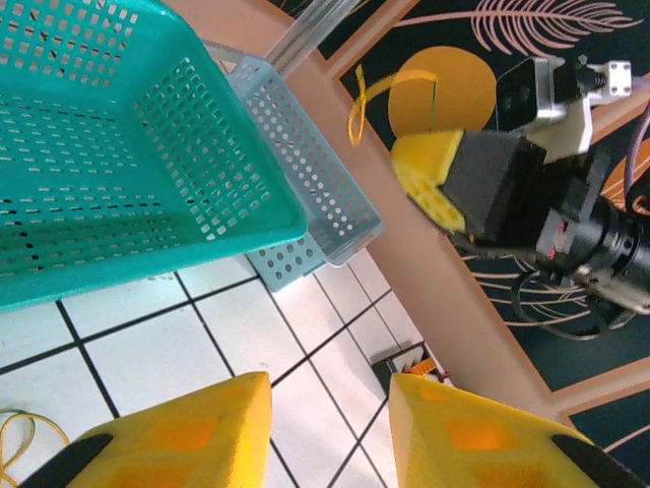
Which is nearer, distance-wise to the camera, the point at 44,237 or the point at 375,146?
the point at 44,237

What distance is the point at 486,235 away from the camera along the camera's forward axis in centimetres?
23.0

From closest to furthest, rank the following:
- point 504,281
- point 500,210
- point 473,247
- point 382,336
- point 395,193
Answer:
point 500,210 → point 473,247 → point 382,336 → point 504,281 → point 395,193

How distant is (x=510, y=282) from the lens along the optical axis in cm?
66.0

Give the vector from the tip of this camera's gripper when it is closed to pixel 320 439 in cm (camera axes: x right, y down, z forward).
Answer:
(-0.4, 14.6, 28.0)

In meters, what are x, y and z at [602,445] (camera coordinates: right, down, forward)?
(0.443, 0.316, 0.631)

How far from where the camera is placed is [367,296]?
23.59 inches

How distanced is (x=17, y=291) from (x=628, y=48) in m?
0.727

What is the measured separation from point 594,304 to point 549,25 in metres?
0.505

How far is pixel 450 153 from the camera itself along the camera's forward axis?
222 mm

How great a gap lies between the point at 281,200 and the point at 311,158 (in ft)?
0.805

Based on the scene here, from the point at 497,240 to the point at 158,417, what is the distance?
212 mm

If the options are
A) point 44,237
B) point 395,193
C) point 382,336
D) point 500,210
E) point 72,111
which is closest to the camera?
point 500,210

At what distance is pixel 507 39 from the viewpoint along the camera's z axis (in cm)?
61.2

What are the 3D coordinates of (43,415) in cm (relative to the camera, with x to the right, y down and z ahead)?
(-15.9, 9.6, 22.5)

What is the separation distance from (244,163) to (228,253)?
140 millimetres

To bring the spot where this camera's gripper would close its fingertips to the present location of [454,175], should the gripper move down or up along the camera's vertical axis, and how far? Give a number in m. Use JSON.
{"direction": "up", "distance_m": 0.073}

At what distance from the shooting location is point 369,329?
1.810ft

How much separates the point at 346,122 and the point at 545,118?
529 millimetres

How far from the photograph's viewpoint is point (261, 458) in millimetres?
85

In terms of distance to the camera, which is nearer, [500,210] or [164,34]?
[500,210]

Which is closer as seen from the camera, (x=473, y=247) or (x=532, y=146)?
(x=532, y=146)

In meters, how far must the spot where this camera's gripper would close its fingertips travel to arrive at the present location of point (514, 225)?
0.179

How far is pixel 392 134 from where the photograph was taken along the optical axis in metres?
0.713

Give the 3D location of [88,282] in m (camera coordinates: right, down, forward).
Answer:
(-0.102, 0.016, 0.174)

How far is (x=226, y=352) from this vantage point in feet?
1.139

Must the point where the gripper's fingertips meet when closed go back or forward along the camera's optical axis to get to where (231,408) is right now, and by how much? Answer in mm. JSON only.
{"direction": "back", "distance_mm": 21}
